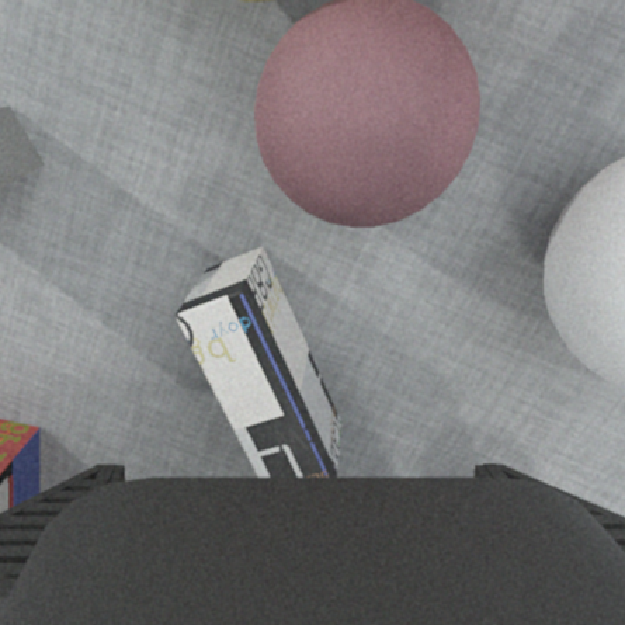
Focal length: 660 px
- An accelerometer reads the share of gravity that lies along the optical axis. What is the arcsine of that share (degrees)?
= 67
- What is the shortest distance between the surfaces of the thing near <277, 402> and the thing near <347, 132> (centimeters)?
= 2.6
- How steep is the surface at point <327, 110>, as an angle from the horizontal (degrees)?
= 21
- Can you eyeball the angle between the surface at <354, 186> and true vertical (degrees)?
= 65
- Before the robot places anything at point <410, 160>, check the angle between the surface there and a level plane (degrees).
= 26
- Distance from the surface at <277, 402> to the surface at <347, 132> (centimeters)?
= 8.1
